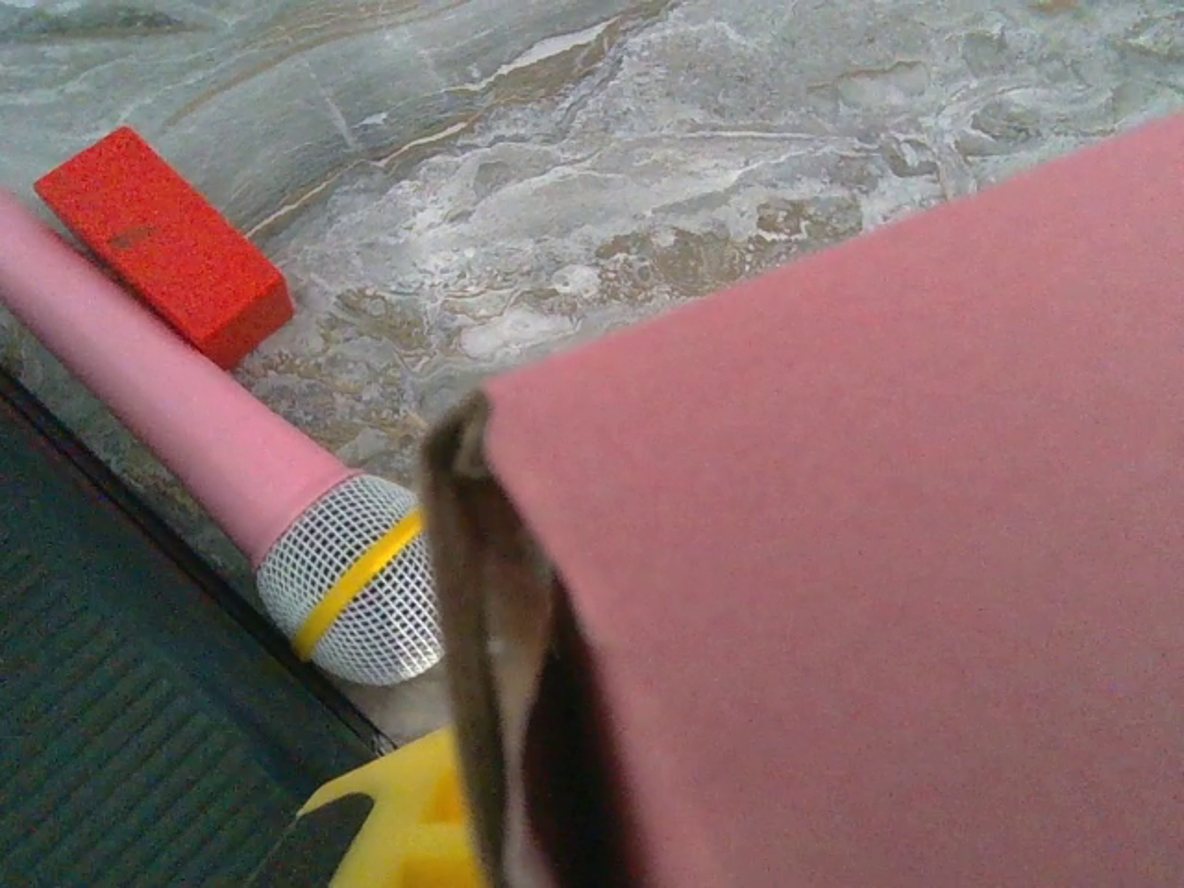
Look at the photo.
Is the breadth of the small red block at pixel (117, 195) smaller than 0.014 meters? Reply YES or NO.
NO
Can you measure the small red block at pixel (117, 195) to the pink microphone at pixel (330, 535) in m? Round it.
0.11 meters
